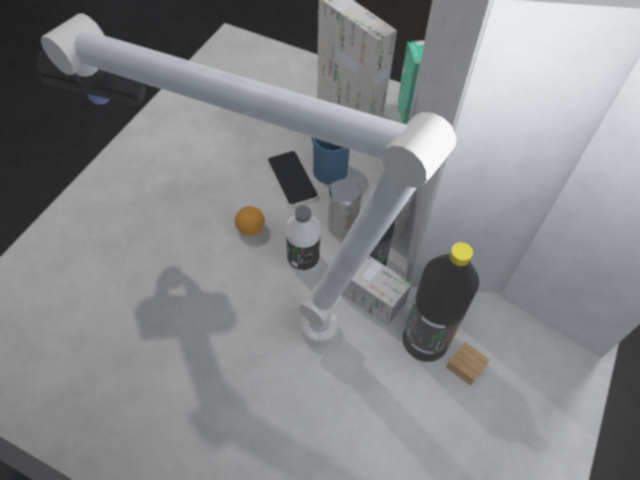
Estimate the distance from the camera to the bottle @ (440,304). approx. 2.9 feet
How far away from the viewer does the box @ (378,290) sit? approx. 3.5 feet
Could you check which is nearer to the camera, pixel (607,451) or pixel (615,41)? pixel (615,41)
